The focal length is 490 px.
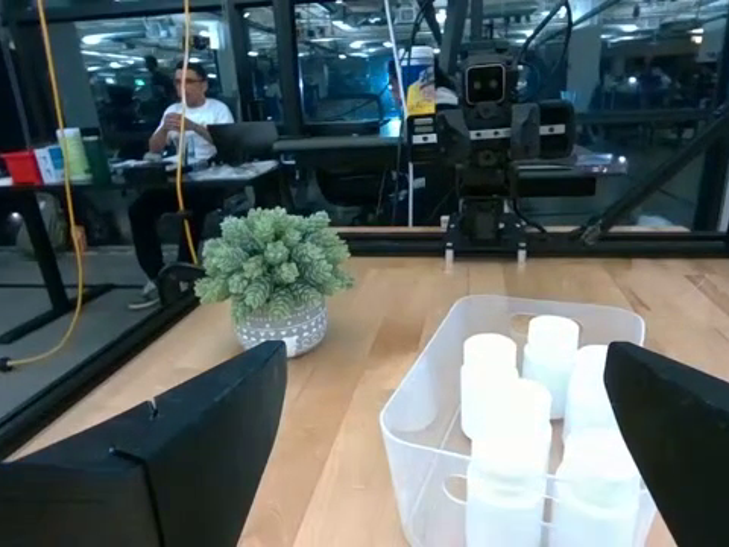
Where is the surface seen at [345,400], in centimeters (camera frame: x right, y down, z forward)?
(-1.5, 10.6, 41.1)

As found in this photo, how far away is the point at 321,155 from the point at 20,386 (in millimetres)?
1854

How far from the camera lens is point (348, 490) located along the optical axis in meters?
0.313

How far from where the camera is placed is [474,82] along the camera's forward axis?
554mm

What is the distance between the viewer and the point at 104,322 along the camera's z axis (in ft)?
8.925

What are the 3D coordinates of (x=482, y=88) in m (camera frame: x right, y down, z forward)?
(0.135, -0.210, 0.554)

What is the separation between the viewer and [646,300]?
547 millimetres

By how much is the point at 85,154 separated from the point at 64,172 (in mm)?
132

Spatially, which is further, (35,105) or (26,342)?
(35,105)

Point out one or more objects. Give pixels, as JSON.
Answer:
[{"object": "clear rectangular plastic basket", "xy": [416, 426]}]

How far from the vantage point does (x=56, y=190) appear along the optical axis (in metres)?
2.266

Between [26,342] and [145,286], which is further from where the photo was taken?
[145,286]

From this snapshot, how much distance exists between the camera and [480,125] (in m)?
0.561

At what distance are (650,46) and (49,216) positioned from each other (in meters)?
3.469

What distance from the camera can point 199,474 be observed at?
71 mm

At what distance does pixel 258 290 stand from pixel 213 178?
1.726 meters

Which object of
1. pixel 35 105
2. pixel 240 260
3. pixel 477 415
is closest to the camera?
pixel 477 415

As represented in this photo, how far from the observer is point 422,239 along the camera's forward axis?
31.20 inches
